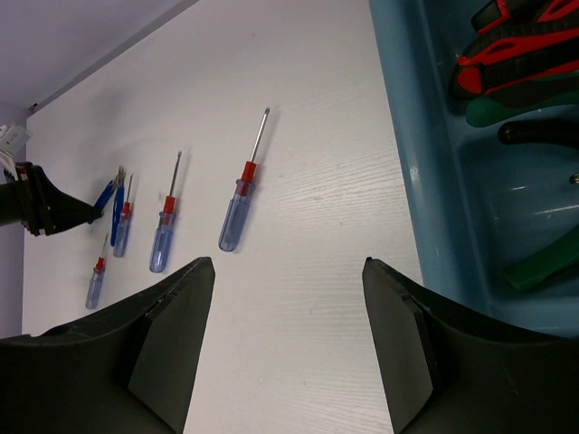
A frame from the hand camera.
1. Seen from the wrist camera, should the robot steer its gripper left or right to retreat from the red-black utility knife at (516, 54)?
left
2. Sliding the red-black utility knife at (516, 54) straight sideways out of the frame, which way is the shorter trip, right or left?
right
